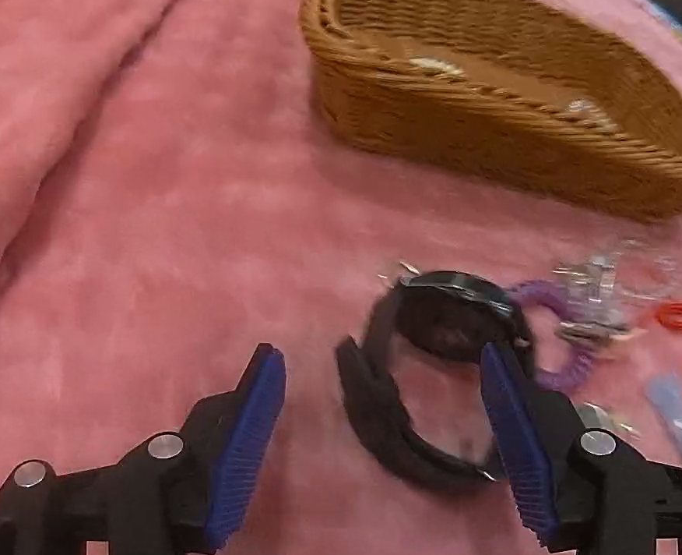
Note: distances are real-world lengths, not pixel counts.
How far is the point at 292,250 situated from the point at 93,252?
7.4 centimetres

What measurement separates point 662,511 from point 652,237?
0.246m

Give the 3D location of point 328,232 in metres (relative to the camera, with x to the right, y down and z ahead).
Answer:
(-0.005, -0.017, 0.187)

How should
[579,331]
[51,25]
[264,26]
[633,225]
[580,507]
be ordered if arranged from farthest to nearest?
[264,26] > [633,225] > [51,25] > [579,331] > [580,507]

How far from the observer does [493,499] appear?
138mm

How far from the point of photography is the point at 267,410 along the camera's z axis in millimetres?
106

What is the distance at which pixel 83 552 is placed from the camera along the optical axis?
7.0 centimetres

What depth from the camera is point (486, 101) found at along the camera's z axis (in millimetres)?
172

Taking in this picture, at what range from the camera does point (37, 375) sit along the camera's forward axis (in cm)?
12.3

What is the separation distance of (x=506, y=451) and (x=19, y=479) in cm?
9.7

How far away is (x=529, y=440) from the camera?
8.1 centimetres

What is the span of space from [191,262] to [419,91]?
104 millimetres

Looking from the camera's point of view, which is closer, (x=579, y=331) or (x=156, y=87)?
(x=579, y=331)

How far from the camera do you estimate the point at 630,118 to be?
0.314 m

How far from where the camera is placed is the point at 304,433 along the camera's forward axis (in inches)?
5.44

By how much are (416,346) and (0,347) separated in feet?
0.462

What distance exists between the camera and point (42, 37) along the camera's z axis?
0.197m

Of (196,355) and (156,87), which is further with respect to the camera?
(156,87)

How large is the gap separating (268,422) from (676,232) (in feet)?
0.958

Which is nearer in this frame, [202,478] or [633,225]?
[202,478]

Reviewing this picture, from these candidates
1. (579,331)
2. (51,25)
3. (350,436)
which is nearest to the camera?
(350,436)

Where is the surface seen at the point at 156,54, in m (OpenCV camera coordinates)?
(-0.104, -0.118, 0.227)

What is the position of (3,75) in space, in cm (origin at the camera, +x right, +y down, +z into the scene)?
(-16.7, -9.2, 17.5)
